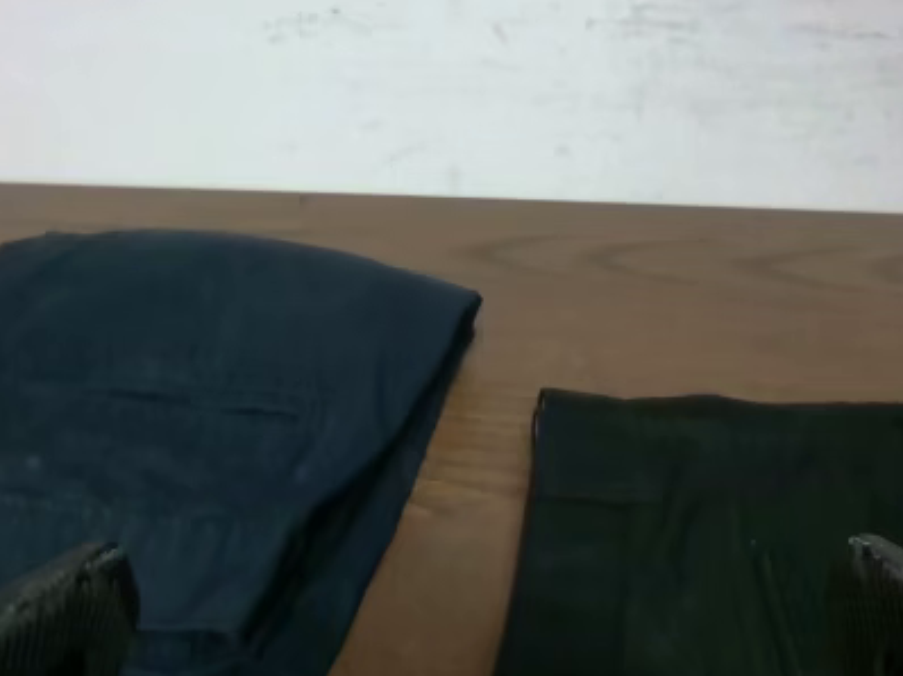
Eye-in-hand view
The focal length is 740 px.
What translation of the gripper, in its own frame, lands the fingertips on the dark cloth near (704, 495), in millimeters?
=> right 94mm / down 137mm / forward 181mm
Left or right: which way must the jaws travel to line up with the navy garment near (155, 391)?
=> left
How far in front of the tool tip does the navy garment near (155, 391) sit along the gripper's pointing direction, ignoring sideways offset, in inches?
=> 7.9in
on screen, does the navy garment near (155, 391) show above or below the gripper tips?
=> above
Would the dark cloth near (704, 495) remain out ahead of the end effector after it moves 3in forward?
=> yes
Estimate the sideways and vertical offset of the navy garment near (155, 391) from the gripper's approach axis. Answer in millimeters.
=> left 144mm / down 97mm
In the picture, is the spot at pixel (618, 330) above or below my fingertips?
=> above
